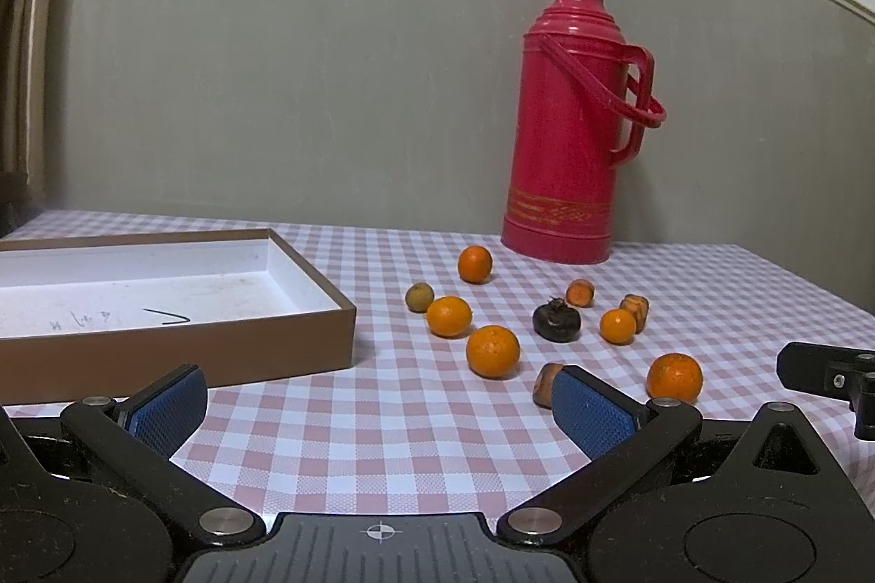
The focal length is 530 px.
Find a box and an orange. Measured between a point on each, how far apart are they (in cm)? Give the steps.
Box: pixel (23, 320), depth ≈ 34.9 cm
Orange: pixel (492, 348), depth ≈ 34.7 cm
Offset across the image ≈ 36.4 cm
Depth offset = 34.9 − 34.7 = 0.2 cm
Straight-line distance = √(offset across the image² + depth offset²) = √(36.4² + 0.2²) = 36.4 cm
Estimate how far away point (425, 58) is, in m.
0.71
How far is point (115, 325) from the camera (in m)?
0.37
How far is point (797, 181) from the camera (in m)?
0.78
